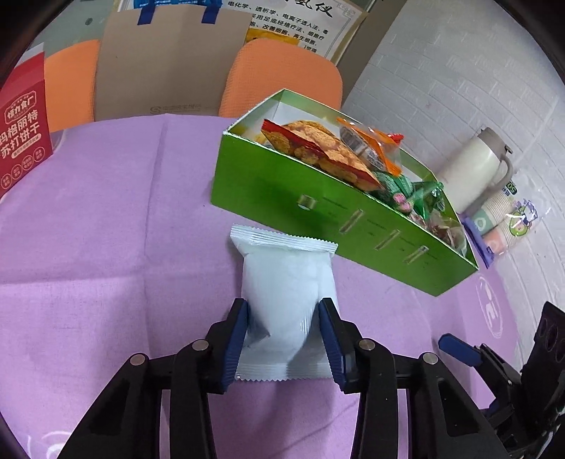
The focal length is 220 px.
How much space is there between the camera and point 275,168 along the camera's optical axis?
0.451ft

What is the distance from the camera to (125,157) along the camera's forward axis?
0.549 ft

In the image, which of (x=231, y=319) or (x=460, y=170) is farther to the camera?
(x=460, y=170)

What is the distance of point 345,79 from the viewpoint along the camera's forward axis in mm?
763

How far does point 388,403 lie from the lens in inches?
1.80

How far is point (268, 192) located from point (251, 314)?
87 mm

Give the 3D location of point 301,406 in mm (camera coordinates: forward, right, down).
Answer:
(110, 11, 100)

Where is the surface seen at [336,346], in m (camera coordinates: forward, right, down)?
(0.080, 0.021, 0.040)

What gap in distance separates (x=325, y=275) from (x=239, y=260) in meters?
0.062

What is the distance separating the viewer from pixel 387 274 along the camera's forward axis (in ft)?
0.658

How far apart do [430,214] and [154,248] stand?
264mm

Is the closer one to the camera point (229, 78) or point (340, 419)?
point (340, 419)

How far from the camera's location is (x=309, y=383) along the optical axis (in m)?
0.121

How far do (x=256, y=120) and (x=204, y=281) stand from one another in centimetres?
16.7

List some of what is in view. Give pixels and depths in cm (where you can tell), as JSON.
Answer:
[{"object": "white thermos", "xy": [473, 173]}, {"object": "brown paper bag", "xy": [170, 60]}, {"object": "red cracker box", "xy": [21, 134]}, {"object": "purple tablecloth", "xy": [106, 247], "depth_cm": 11.8}, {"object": "white snack packet", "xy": [287, 282], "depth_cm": 12.3}, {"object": "green box", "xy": [283, 191], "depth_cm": 15.1}]

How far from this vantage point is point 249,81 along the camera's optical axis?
0.423 meters

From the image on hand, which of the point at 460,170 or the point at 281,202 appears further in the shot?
the point at 460,170

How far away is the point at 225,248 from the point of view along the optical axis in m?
0.156
